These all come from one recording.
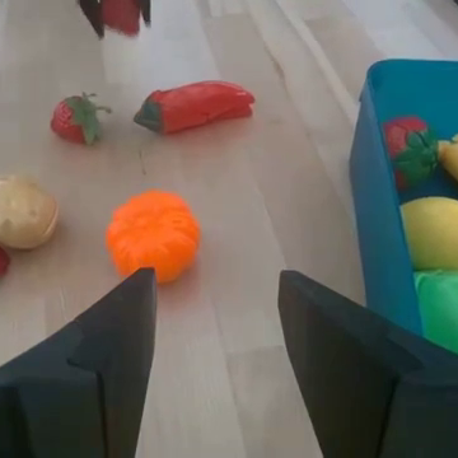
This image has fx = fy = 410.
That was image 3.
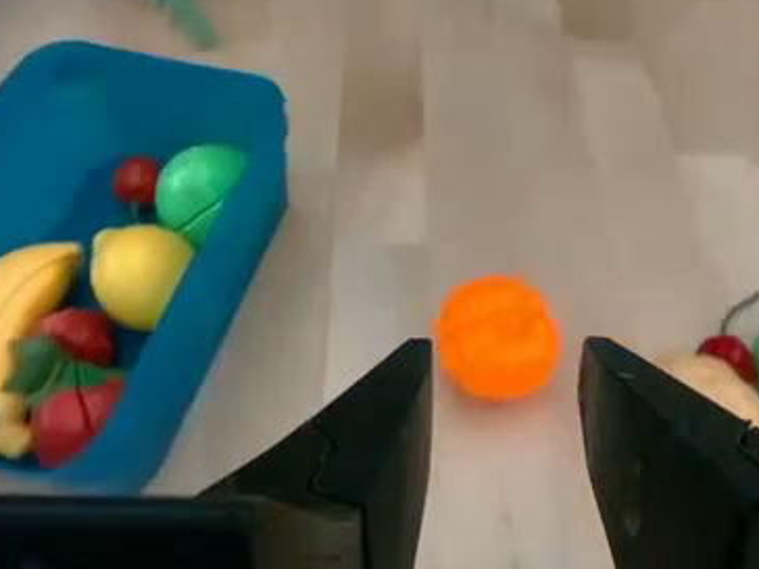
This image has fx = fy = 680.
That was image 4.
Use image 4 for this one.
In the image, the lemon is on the left.
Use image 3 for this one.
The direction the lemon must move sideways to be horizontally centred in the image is left.
